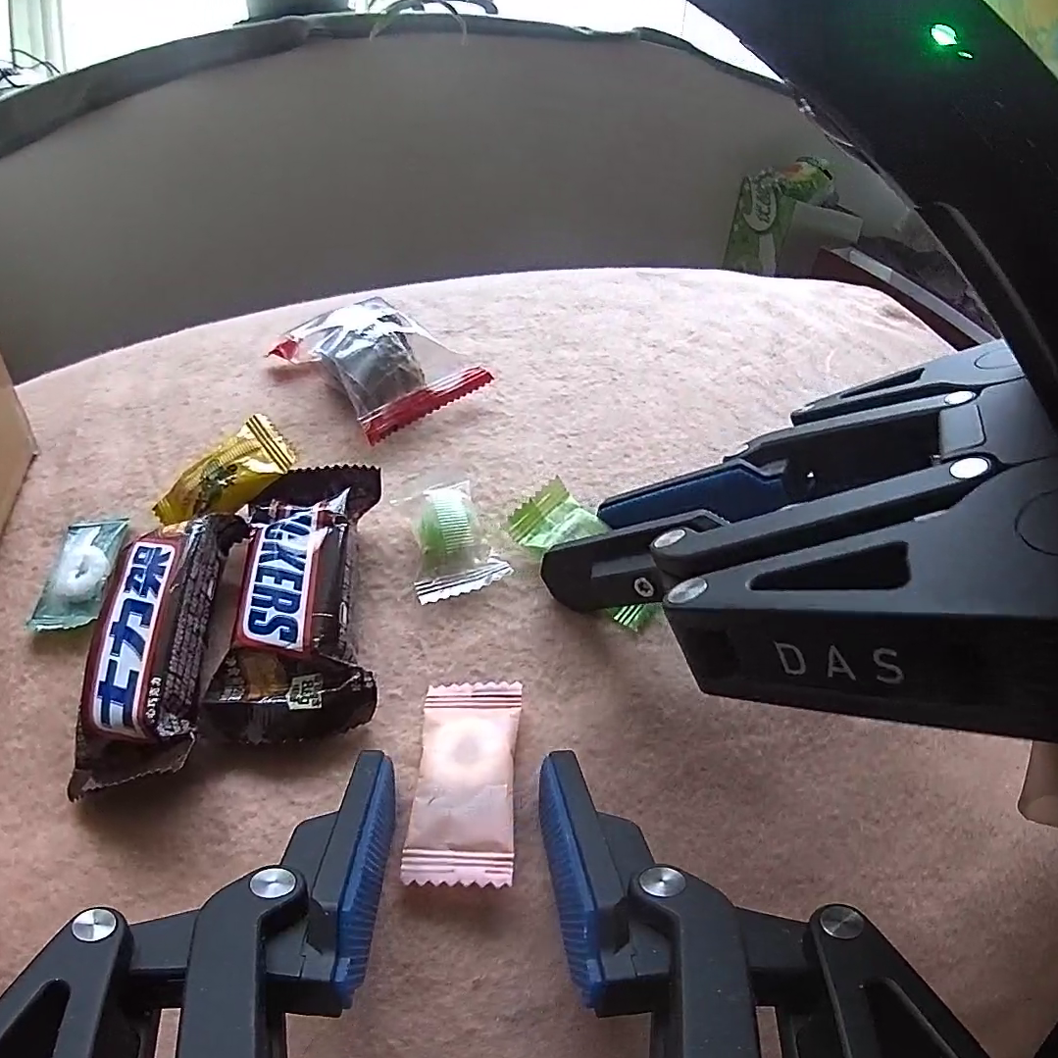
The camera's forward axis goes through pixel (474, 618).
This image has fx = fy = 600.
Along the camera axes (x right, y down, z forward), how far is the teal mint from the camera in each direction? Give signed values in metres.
(-0.115, -0.011, 0.152)
